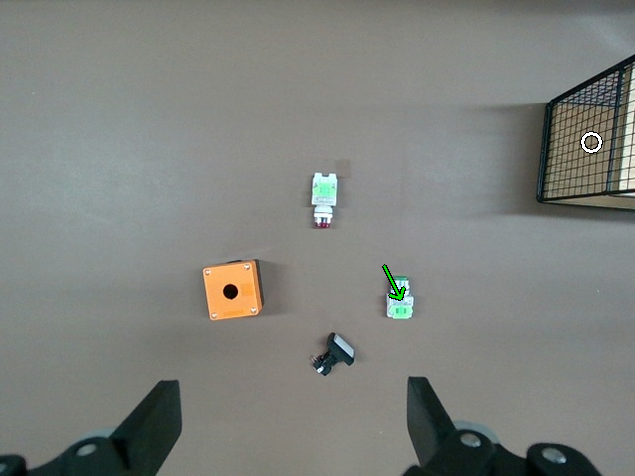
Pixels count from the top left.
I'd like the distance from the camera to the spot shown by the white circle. 50.6 cm
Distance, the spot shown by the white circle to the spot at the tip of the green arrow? 33.2 cm
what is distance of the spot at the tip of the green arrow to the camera 58.9 cm
